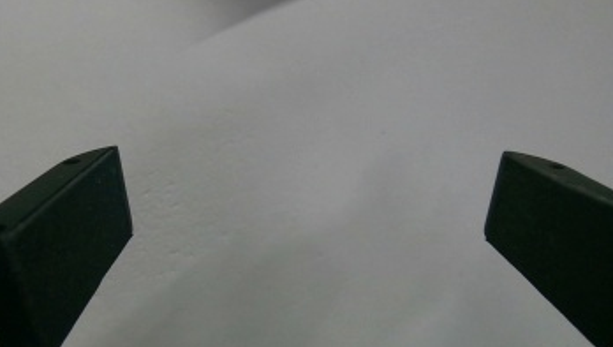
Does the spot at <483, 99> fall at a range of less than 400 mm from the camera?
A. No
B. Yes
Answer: B
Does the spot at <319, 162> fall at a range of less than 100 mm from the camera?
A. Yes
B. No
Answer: B
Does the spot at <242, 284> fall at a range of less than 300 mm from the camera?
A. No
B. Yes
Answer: B
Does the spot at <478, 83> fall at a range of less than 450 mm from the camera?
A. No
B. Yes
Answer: B
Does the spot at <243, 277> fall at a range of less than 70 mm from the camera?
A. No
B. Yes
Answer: A
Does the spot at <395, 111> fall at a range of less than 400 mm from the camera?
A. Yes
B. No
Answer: A
